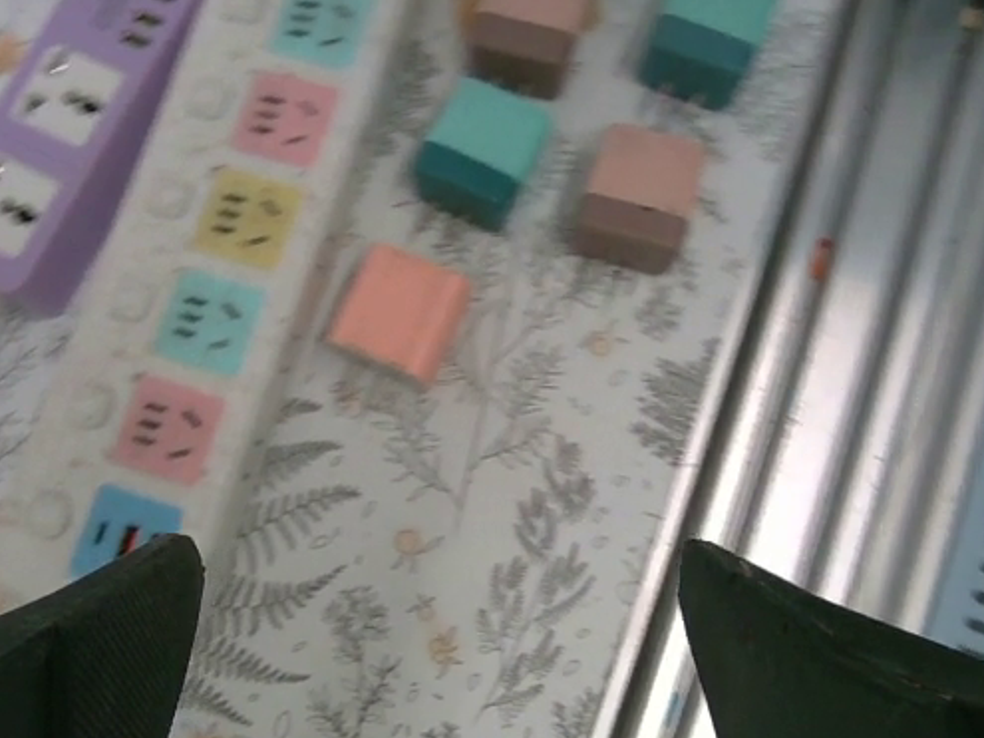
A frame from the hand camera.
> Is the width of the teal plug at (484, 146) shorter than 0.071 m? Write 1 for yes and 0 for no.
1
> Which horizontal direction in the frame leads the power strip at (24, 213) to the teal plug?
Right
